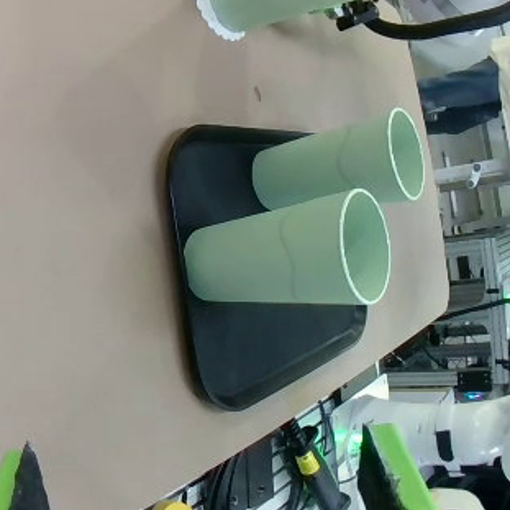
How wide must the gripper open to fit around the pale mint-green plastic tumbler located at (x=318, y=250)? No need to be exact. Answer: 7 centimeters
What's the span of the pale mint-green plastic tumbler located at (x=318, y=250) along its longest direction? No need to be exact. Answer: 17 centimeters
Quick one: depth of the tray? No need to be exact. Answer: 57 centimeters
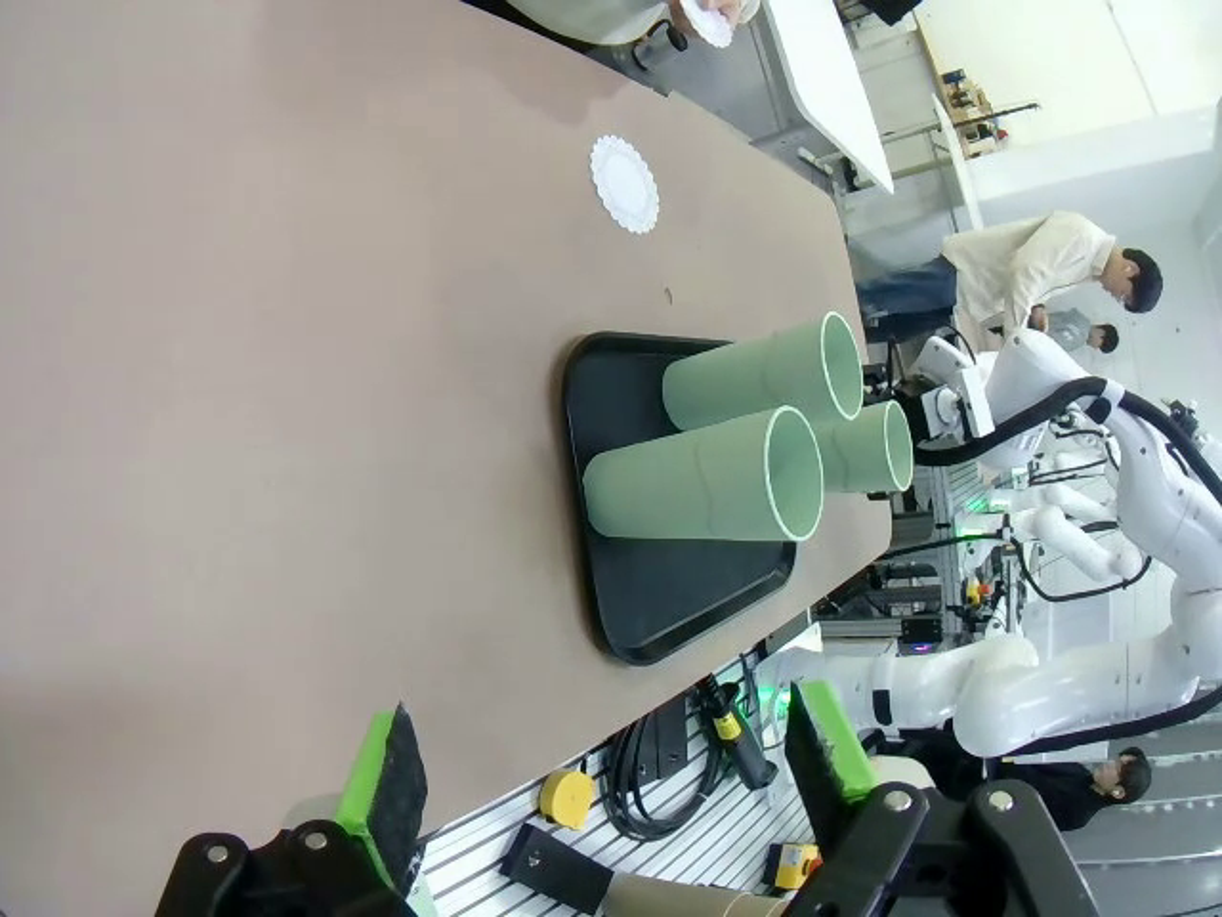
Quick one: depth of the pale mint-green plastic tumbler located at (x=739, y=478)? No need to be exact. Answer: 41 centimeters
